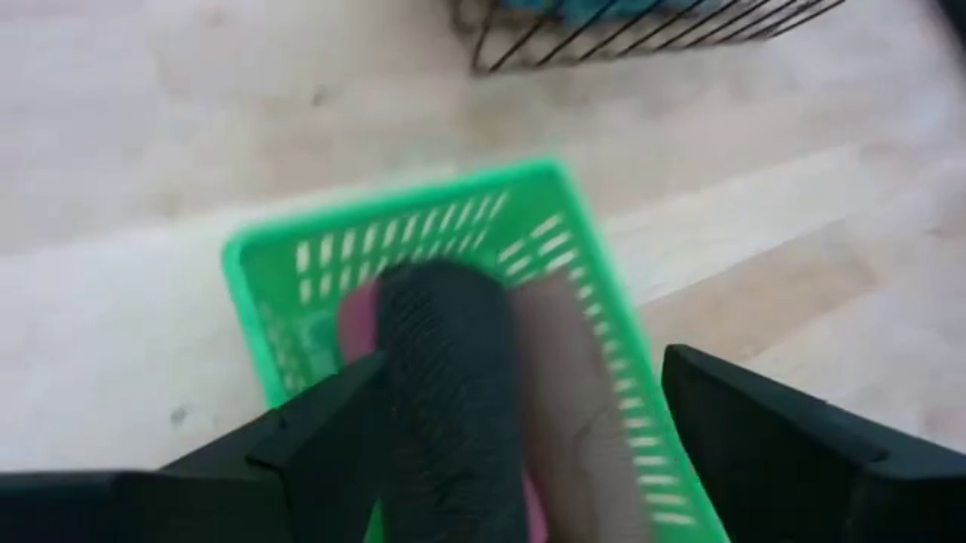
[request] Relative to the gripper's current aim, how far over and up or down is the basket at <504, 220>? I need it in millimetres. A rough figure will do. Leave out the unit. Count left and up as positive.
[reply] (4, 13)
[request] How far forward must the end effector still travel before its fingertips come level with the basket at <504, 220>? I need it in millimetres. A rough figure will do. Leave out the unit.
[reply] 81
